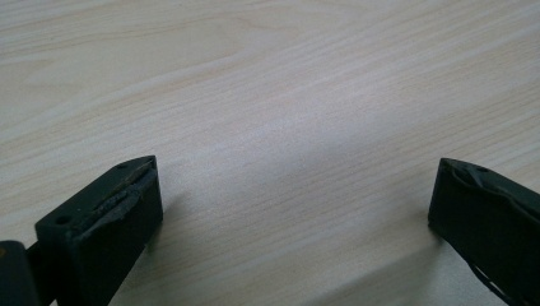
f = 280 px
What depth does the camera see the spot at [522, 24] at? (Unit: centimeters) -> 13.9 centimeters.
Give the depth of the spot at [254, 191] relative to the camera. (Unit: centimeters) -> 10.2 centimeters.
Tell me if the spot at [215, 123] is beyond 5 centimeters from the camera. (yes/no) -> Yes.
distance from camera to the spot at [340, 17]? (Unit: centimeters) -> 14.2 centimeters.
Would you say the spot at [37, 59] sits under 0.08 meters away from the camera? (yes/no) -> No.
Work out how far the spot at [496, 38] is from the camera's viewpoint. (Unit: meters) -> 0.135 meters.
